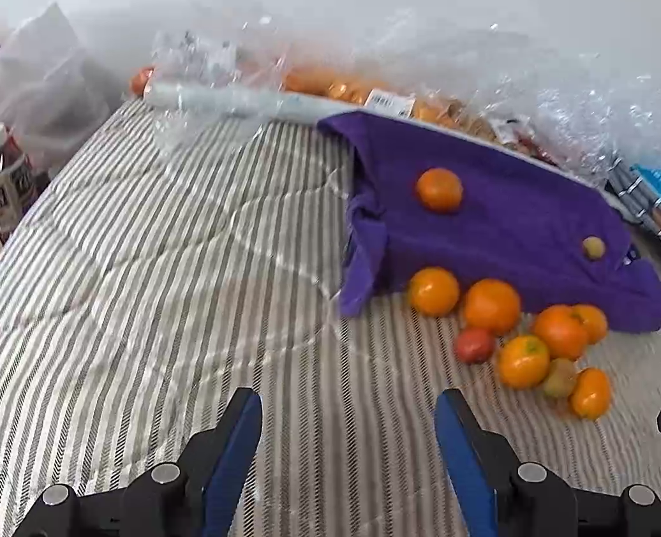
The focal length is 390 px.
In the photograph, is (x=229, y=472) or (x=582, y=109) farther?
(x=582, y=109)

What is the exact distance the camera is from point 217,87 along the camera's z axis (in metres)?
0.34

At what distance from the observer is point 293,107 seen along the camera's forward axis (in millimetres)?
397

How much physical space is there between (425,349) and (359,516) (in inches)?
4.36

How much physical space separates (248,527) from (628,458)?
24.9 cm

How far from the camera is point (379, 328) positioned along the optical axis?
0.24m

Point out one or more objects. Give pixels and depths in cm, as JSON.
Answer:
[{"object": "striped bed cover", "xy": [132, 301], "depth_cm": 21.4}, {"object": "purple towel", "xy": [508, 231], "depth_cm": 33.3}, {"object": "small yellowish fruit", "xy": [593, 248], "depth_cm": 33.7}, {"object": "single orange", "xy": [439, 189], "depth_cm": 31.7}, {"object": "small red fruit", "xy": [475, 345], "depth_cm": 22.1}, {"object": "greenish-brown fruit", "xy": [559, 379], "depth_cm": 20.9}]

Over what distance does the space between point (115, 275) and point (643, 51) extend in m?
0.81

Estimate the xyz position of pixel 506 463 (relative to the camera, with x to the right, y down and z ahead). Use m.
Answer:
(0.040, 0.044, 0.075)

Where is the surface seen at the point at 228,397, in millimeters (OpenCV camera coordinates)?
(-52, 64, 186)

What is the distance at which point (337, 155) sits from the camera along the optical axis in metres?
0.38

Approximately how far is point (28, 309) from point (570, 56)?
2.078 ft

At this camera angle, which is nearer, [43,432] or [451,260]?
[43,432]

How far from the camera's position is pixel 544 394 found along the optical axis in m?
0.22

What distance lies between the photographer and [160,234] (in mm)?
258

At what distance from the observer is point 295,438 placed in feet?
0.58

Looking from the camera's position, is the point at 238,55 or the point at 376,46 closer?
the point at 238,55

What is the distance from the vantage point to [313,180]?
340mm
